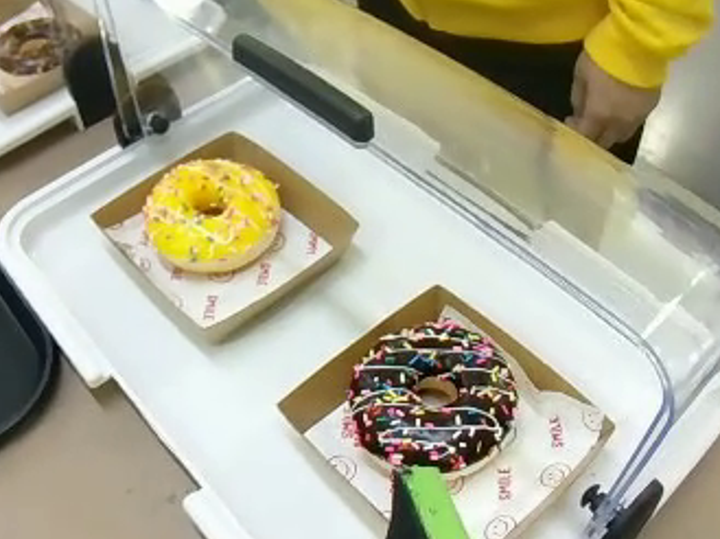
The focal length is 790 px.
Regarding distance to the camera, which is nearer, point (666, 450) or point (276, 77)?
point (276, 77)

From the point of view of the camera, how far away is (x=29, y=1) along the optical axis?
788 millimetres

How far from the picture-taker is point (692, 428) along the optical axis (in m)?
0.432

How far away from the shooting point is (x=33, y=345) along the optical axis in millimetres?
496

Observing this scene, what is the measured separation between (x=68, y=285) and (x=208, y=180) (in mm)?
123

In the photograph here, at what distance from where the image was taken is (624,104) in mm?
649

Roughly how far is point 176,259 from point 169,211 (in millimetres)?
35

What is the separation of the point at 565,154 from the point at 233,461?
0.246 meters

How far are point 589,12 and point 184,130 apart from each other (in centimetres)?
36.7

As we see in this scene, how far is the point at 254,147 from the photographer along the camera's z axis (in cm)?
56.6

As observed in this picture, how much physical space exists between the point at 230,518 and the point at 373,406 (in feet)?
0.317

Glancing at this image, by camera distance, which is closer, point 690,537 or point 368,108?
point 368,108

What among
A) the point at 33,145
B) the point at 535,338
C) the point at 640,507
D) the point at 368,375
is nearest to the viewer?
the point at 640,507

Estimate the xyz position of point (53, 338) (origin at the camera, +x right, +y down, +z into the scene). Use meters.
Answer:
(-0.199, 0.047, 0.490)

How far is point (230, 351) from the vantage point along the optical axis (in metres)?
0.489

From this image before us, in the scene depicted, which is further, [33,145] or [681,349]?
[33,145]

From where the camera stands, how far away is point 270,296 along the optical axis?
1.610ft

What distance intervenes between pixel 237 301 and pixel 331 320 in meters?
0.063

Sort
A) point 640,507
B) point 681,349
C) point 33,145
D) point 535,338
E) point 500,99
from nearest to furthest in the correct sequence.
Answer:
point 681,349 < point 640,507 < point 500,99 < point 535,338 < point 33,145

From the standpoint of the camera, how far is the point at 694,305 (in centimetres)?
31.2

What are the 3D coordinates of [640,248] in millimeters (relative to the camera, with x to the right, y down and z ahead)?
(122, -8, 330)

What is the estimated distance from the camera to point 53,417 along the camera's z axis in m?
0.462

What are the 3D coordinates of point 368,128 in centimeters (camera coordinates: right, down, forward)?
(0.4, -6.0, 33.4)
